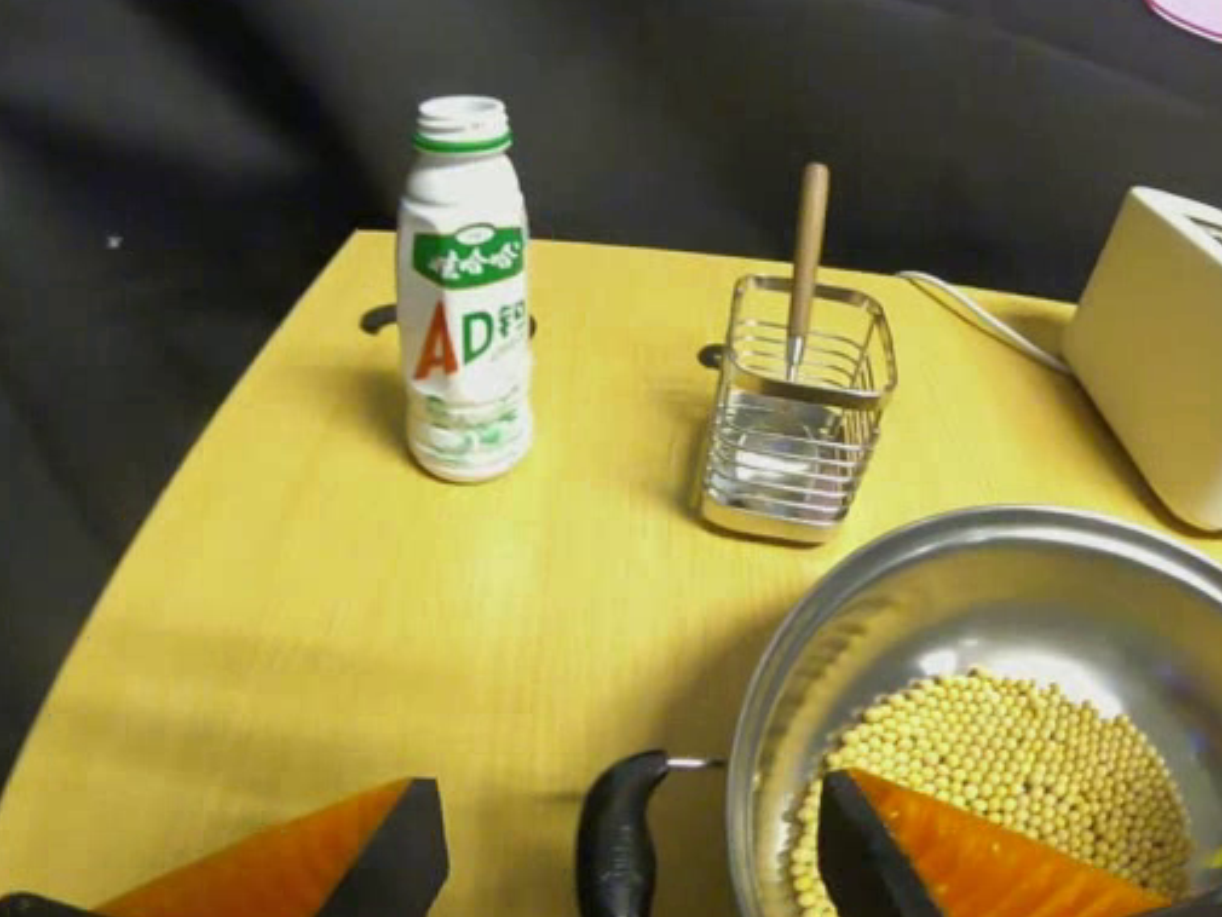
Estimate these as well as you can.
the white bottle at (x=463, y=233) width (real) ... 0.054m.
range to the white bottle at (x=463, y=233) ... 0.295m.
